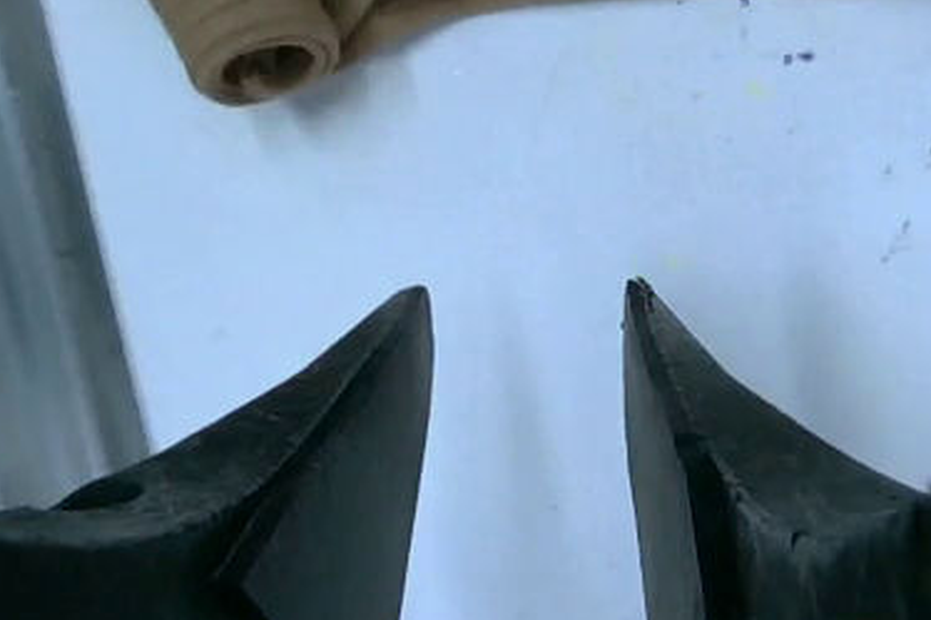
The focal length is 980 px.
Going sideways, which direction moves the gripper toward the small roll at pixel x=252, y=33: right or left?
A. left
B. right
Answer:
A
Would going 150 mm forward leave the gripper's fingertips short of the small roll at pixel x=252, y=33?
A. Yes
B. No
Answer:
B
